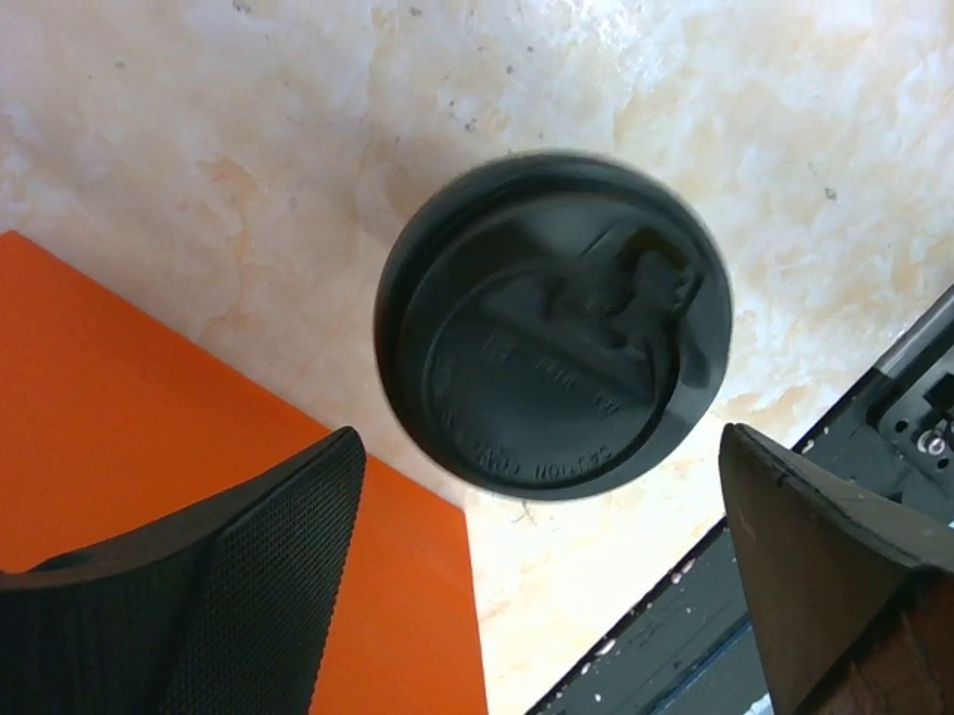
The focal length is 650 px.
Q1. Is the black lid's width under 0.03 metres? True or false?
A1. false

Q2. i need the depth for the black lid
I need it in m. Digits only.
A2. 0.138

